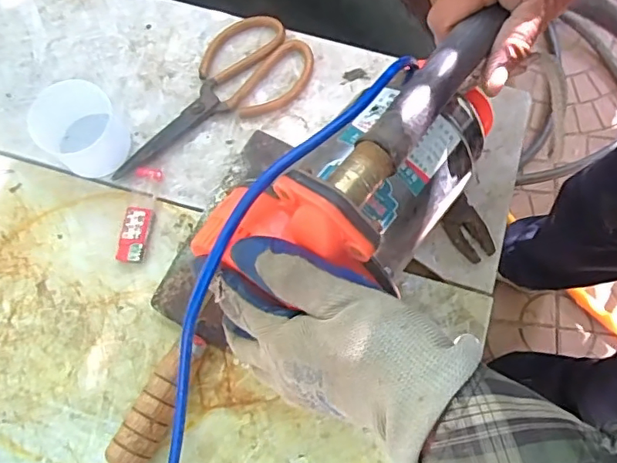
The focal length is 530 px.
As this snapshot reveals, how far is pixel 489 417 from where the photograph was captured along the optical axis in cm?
23.0

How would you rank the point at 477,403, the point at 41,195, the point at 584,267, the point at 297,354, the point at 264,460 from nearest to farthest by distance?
1. the point at 477,403
2. the point at 297,354
3. the point at 264,460
4. the point at 41,195
5. the point at 584,267

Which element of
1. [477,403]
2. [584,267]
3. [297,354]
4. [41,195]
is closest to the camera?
[477,403]

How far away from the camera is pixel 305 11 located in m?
0.91

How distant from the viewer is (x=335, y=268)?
27.4cm

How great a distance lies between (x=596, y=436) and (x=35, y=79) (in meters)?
0.51

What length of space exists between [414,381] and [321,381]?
1.91 inches

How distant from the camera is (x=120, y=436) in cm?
38.3

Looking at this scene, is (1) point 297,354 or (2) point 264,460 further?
(2) point 264,460

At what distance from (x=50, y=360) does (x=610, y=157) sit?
0.71 meters

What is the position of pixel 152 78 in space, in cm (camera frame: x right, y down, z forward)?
(-14.4, -14.1, 49.0)

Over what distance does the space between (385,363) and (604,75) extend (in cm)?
139.2

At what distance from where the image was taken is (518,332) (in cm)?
116.3

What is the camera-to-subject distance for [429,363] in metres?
0.24

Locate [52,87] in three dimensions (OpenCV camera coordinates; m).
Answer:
(-0.233, -0.131, 0.482)

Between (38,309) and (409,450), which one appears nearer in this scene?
(409,450)

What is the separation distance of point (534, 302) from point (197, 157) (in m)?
0.97

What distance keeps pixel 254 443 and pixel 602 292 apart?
103.2cm

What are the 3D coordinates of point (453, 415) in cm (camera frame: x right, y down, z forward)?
(6.4, 8.1, 23.4)

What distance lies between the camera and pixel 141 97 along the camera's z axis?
1.585 feet

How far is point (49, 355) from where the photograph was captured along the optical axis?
42.5cm

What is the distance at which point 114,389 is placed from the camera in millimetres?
416

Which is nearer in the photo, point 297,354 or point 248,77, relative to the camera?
point 297,354
